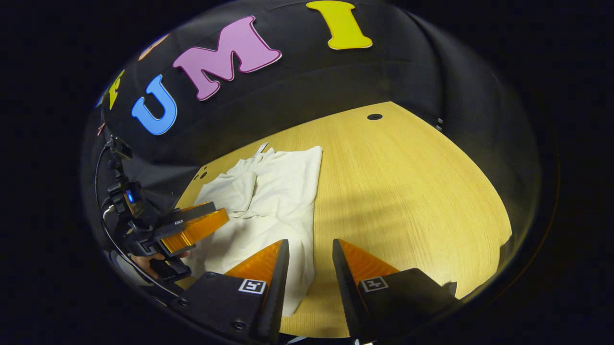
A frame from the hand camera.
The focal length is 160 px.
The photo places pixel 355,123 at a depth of 490 mm.
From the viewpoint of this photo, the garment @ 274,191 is 340 mm away.
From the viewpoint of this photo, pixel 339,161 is 373 mm away.
